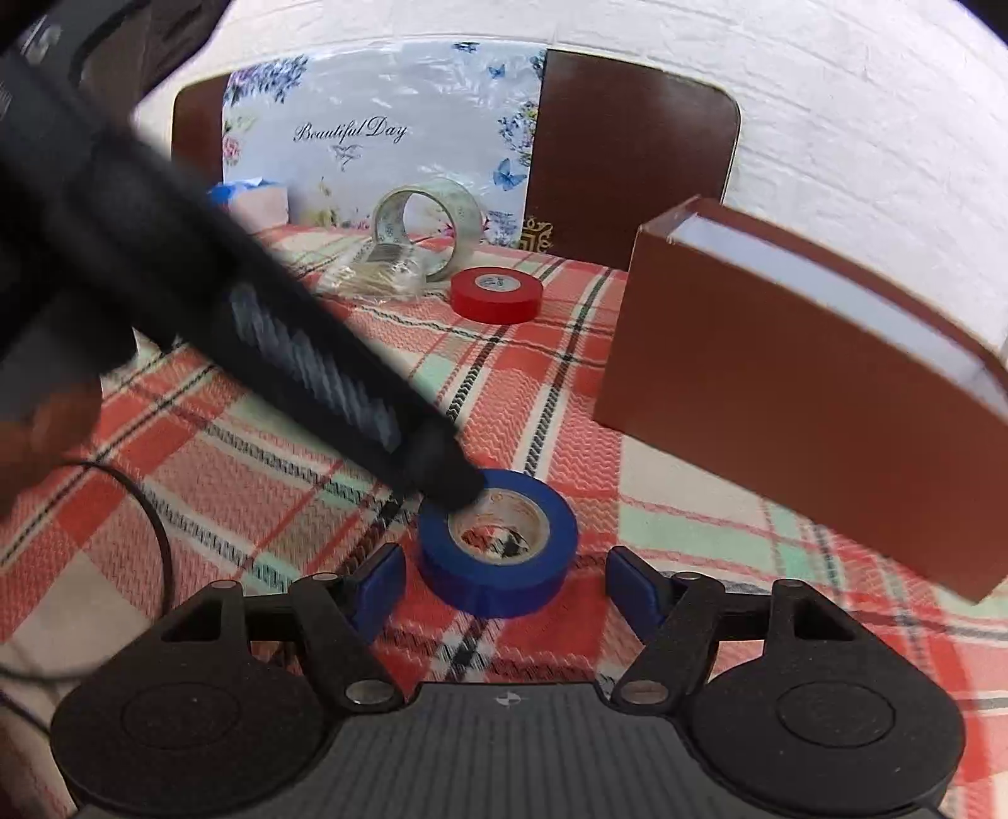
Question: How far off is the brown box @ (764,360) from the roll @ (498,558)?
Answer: 140 millimetres

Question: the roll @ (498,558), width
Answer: 51 millimetres

